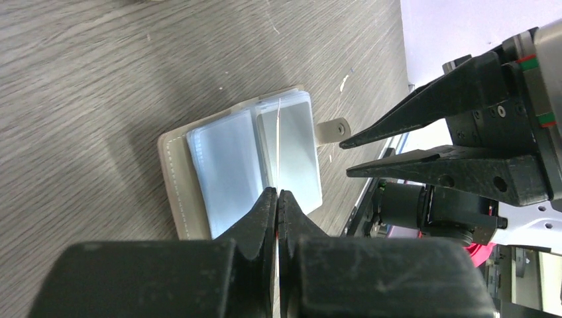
1. how far the spot at pixel (245, 130) from the spot at pixel (256, 237)
Give it in centimeters.
around 10.2 centimeters
2. How far back from the lens is the spot at pixel (30, 165), in centimeters?
around 10.8 centimeters
3. what depth is the spot at pixel (150, 91) at
Give it in centimeters.
around 14.4 centimeters
